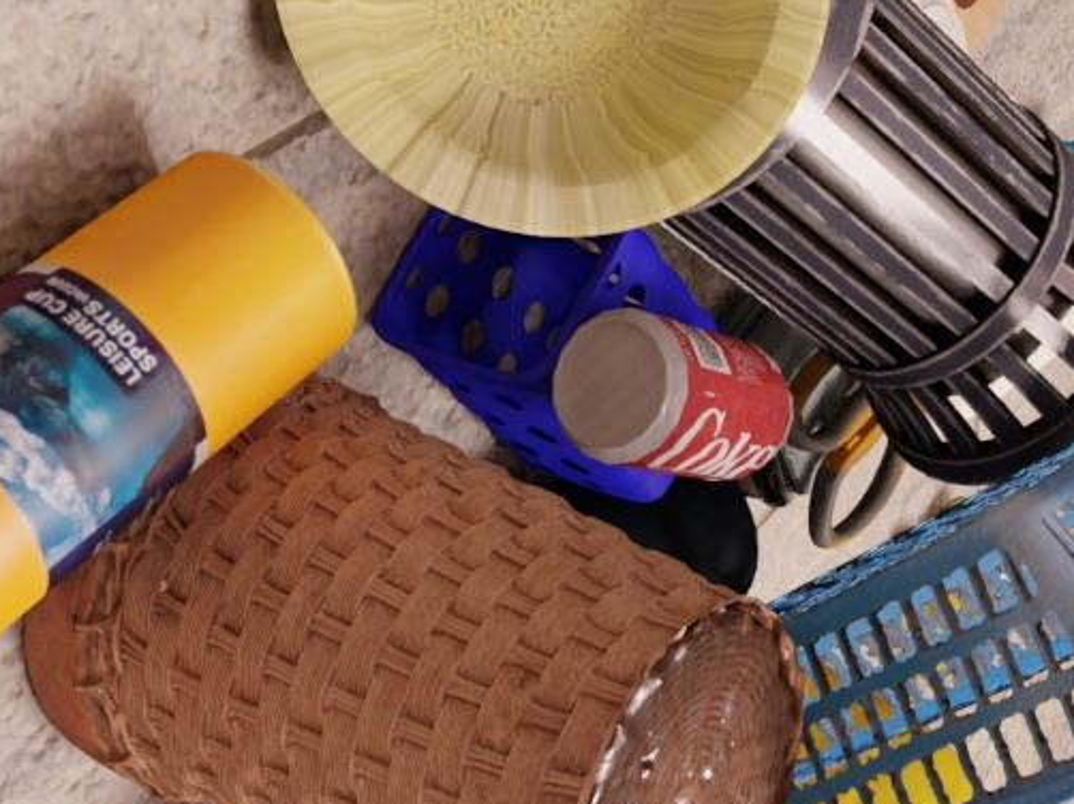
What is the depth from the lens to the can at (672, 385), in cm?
70.1
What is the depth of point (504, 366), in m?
0.71
